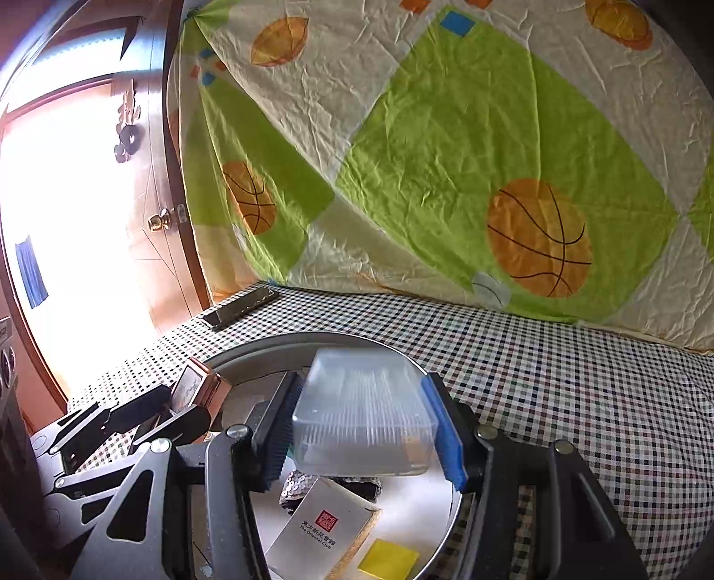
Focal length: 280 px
Which one is closer to the lens, the red seal seen at <327, 520> or the surface at <557, 420>, in this image? Return JSON. Answer: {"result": "red seal seen at <327, 520>"}
In three-dimensional space, how far apart are the red seal seen at <327, 520> and the surface at <512, 223> (inches)? Return JSON. Answer: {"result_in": 14.3}
I need to know if the surface at <386, 83> is closer than 20 inches to the camera. Return JSON. Answer: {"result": true}
Can you tell how far the surface at <513, 410> is from the camera (inches)? Return JSON. Answer: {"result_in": 9.2}
